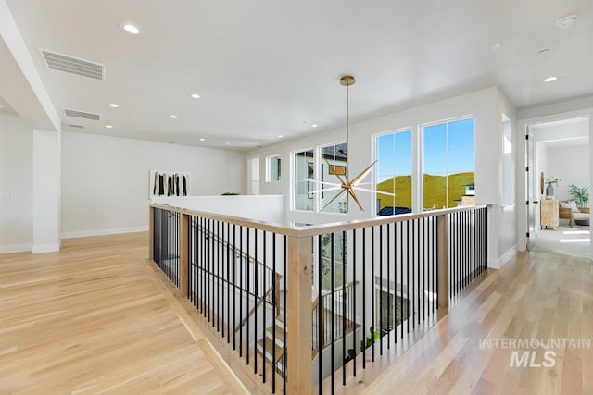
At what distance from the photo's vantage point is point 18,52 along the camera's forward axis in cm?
238

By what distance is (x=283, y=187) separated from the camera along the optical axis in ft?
25.6

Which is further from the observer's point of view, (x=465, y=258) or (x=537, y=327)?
(x=465, y=258)

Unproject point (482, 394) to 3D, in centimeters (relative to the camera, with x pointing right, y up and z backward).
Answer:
(102, -108, -144)

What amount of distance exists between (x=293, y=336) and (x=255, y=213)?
219 inches

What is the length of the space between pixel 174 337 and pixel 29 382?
82cm

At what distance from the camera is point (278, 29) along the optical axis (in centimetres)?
242

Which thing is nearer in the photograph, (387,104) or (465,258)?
(465,258)

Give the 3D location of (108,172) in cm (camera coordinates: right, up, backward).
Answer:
(-501, 67, -700)

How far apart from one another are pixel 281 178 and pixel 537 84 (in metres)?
5.79

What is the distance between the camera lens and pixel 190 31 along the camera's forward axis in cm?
247

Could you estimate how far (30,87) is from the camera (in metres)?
2.95

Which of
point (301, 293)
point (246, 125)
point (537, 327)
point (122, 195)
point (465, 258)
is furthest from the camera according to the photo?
point (122, 195)

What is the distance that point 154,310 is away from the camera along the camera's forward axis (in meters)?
2.54

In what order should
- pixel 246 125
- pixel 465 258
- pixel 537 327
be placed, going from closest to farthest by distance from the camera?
1. pixel 537 327
2. pixel 465 258
3. pixel 246 125

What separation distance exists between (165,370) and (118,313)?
115 cm

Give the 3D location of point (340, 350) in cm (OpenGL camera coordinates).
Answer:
(77, -269, -462)

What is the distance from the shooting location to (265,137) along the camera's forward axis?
7113mm

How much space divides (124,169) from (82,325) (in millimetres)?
6044

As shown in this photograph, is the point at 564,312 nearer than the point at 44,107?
Yes

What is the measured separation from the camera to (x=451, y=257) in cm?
295

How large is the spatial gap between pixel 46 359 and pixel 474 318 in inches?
130

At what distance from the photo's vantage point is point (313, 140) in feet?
22.4
